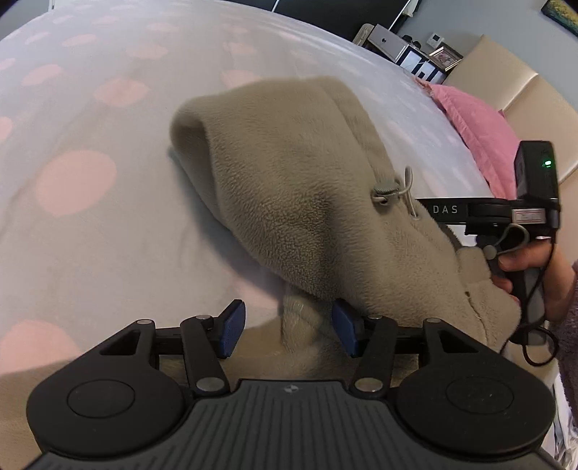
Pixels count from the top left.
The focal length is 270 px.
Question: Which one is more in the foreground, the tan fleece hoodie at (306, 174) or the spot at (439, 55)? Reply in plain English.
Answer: That's the tan fleece hoodie at (306, 174).

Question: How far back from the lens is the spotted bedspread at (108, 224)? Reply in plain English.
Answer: Around 16.0 cm.

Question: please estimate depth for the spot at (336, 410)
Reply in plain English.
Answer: Roughly 5.5 cm.

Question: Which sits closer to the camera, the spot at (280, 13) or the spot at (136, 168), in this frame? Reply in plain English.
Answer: The spot at (136, 168) is closer to the camera.

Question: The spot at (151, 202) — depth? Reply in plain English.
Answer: It's about 18.4 cm away.

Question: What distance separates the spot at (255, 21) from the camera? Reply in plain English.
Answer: That's 57.8 cm.

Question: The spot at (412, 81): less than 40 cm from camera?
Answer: no

